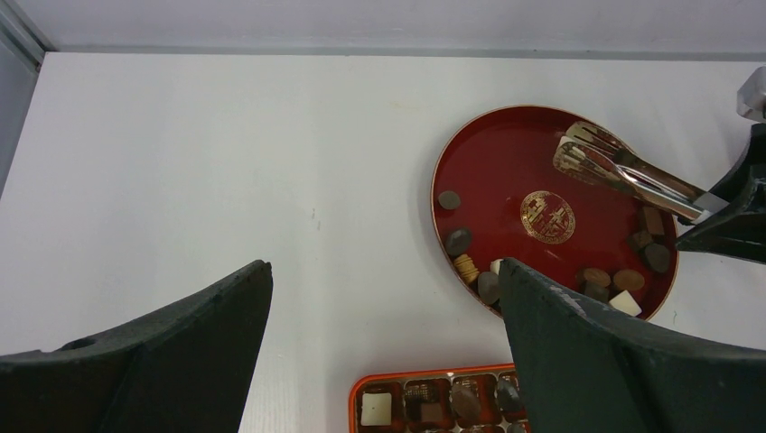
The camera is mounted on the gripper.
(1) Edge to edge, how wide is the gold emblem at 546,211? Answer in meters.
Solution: I'd put it at 0.071 meters.
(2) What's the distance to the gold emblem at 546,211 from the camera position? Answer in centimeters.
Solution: The depth is 47.7 centimeters.
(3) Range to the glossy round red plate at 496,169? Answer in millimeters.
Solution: 491 millimeters, roughly.
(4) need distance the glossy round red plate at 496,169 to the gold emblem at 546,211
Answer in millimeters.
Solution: My estimate is 80 millimeters.
